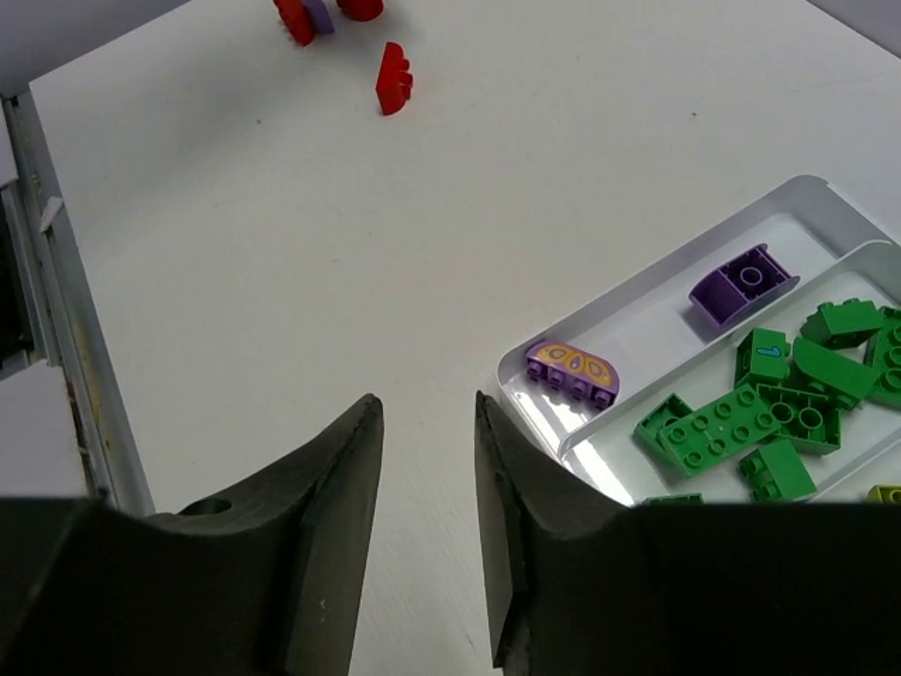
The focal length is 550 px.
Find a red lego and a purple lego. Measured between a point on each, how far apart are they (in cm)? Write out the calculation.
Red lego: pixel (396, 78), depth ≈ 50.4 cm
Purple lego: pixel (752, 280), depth ≈ 36.0 cm
Offset across the image ≈ 32.1 cm
Depth offset = 50.4 − 36.0 = 14.4 cm
Straight-line distance = √(offset across the image² + depth offset²) = √(32.1² + 14.4²) = 35.2 cm
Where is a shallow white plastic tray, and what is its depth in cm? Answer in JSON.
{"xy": [645, 327], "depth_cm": 39.3}
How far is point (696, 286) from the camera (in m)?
0.37
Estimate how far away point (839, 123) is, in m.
0.44
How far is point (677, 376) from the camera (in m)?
0.37
